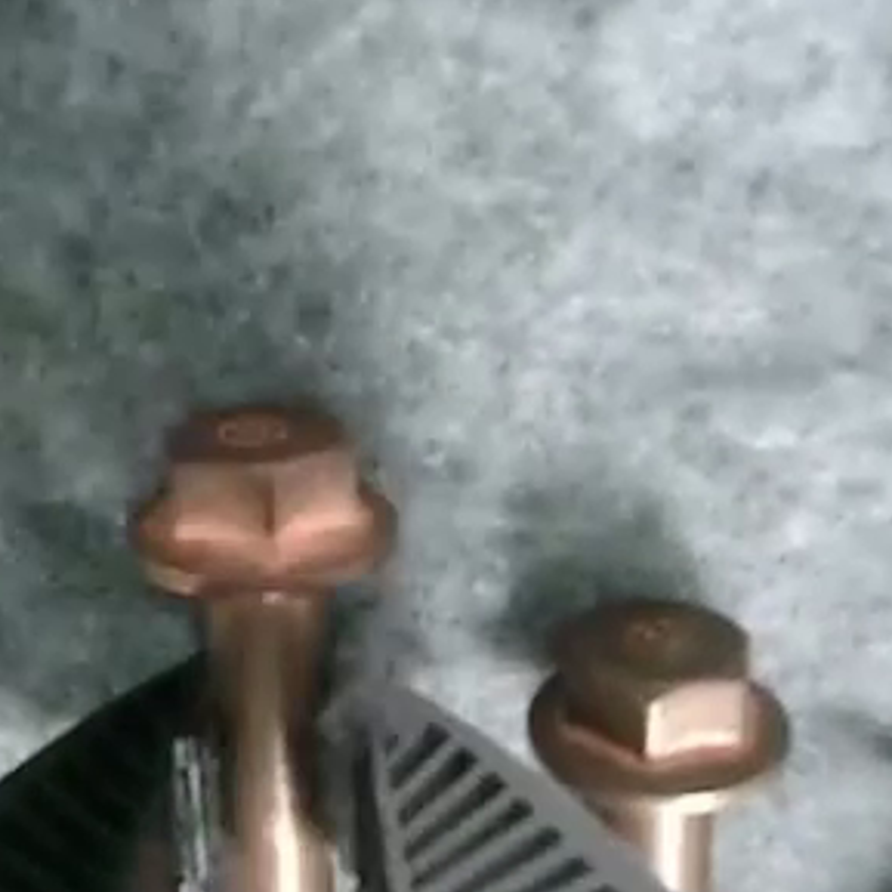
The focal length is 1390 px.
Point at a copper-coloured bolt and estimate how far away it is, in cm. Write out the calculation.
Position in the image: (652, 717)
Edge pixels: (548, 681), (753, 783)
Apparent size = √((753 − 548)² + (783 − 681)²) = 229 px
Actual size ≈ 1.7 cm
Depth = focal length × actual size / apparent size = 1390 × 1.7 / 229 = 10.3 cm
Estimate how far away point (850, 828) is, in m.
0.125
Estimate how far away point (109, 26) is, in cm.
10.0
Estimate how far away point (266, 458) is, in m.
0.101
